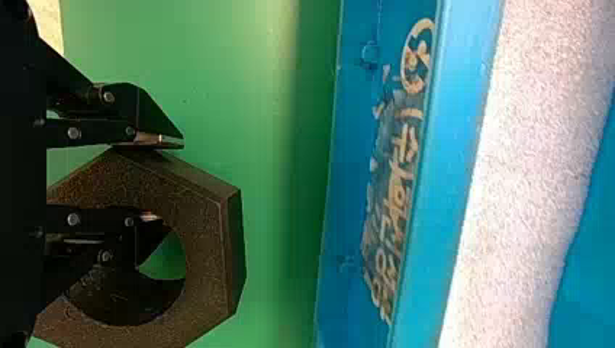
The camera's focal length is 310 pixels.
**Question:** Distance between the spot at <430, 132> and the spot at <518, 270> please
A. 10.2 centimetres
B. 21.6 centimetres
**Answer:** B. 21.6 centimetres

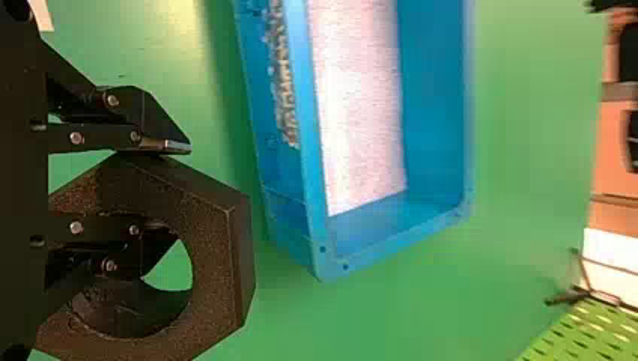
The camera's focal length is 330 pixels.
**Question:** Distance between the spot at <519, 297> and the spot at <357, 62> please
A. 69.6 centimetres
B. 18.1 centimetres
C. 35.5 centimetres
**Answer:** A. 69.6 centimetres

